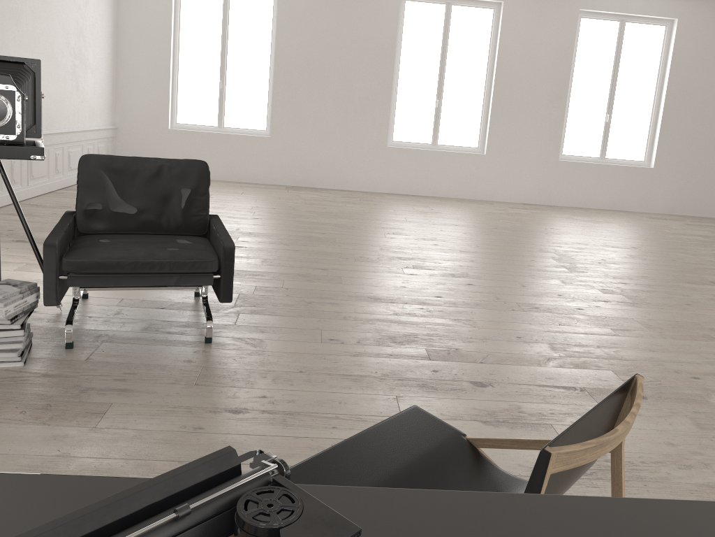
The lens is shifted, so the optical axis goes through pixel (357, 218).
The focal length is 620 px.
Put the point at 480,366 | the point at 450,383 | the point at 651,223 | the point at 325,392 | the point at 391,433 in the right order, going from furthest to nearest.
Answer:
the point at 651,223
the point at 480,366
the point at 450,383
the point at 325,392
the point at 391,433

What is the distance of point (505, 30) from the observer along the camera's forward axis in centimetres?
1069

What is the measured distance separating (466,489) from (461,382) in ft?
5.22

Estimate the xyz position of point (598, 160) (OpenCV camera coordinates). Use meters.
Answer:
(4.41, -1.07, 11.32)

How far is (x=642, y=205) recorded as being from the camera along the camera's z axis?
11.4 metres

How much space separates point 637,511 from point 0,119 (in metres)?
3.68

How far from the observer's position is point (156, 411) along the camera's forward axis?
2.71 m

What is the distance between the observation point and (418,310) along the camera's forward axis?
443 cm

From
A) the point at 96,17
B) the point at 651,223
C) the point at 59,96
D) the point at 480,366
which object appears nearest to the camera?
the point at 480,366

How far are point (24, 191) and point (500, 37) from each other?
307 inches

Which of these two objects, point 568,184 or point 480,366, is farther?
point 568,184

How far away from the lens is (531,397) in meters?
3.16

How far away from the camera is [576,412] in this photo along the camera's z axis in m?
3.03

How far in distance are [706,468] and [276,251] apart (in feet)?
13.3

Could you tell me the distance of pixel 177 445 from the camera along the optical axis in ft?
8.07

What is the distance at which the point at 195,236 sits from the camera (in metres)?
4.02

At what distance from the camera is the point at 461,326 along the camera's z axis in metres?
4.16

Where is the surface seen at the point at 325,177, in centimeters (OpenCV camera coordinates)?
(-56, -74, 1094)

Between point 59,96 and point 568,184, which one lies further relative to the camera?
point 568,184

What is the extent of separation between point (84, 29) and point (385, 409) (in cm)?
812

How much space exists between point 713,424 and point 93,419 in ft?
9.51

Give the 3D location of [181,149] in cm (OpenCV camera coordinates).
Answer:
(-306, -120, 1072)

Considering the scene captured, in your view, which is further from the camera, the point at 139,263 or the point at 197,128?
the point at 197,128
